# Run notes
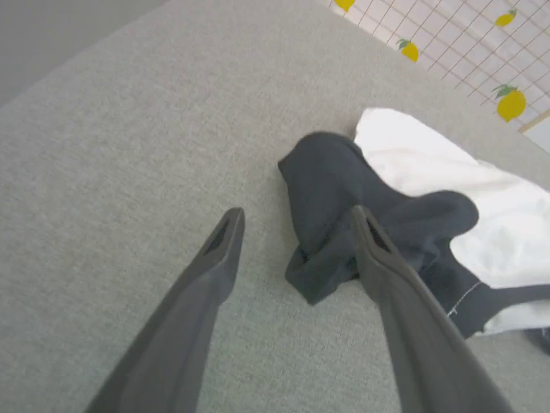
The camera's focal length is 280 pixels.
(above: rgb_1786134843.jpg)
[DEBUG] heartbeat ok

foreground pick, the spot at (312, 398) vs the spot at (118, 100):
the spot at (312, 398)
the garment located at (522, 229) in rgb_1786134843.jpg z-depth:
207 mm
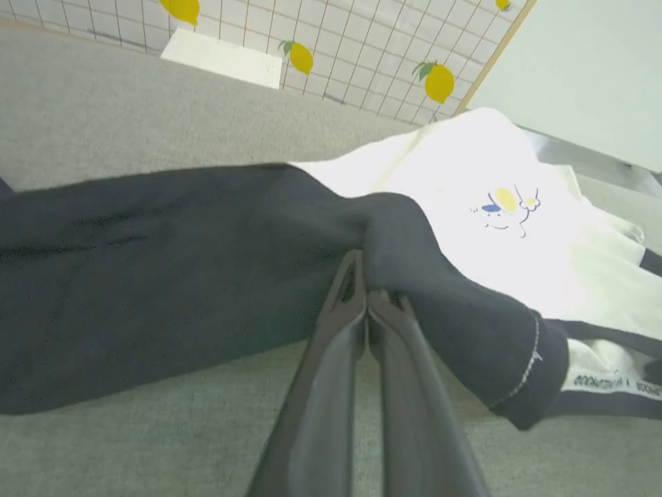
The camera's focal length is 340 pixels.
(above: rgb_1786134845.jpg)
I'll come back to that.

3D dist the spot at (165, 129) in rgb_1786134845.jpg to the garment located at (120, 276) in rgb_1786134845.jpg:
124 mm
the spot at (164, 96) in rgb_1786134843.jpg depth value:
230 mm
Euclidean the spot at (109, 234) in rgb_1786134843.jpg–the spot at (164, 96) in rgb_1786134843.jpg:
120 mm
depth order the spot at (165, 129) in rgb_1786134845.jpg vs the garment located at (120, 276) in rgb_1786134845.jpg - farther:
the spot at (165, 129) in rgb_1786134845.jpg
